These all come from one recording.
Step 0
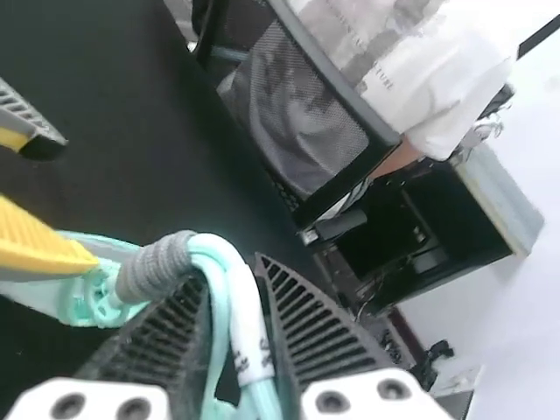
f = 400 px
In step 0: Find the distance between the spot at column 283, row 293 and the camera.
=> Around 110 mm
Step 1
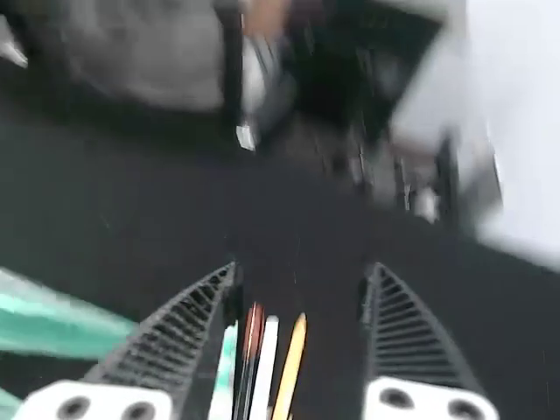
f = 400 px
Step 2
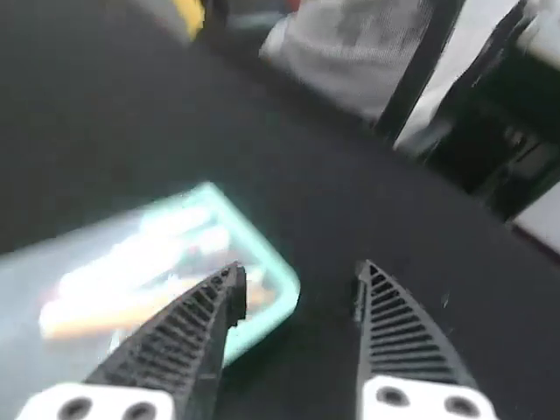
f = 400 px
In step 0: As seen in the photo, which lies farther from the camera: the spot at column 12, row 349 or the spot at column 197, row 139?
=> The spot at column 197, row 139
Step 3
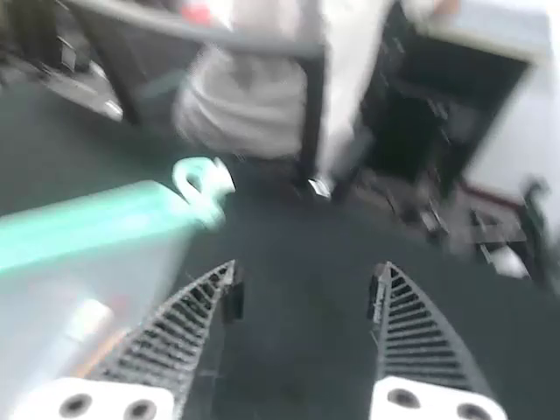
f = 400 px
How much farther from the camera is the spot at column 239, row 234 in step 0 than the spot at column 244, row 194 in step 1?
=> 80 mm
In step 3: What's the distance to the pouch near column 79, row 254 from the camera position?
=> Around 411 mm
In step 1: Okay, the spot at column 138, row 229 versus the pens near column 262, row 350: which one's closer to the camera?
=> The pens near column 262, row 350
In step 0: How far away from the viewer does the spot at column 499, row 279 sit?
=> Around 1574 mm
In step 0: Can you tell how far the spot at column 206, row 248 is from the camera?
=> Around 116 mm
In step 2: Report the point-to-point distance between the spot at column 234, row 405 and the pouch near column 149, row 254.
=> Around 115 mm
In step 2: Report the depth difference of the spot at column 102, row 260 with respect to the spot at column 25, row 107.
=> Around -63 mm
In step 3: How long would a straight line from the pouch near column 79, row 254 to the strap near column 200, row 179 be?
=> Around 165 mm
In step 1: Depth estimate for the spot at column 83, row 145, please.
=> Around 434 mm
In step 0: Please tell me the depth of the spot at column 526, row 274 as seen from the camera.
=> Around 1499 mm
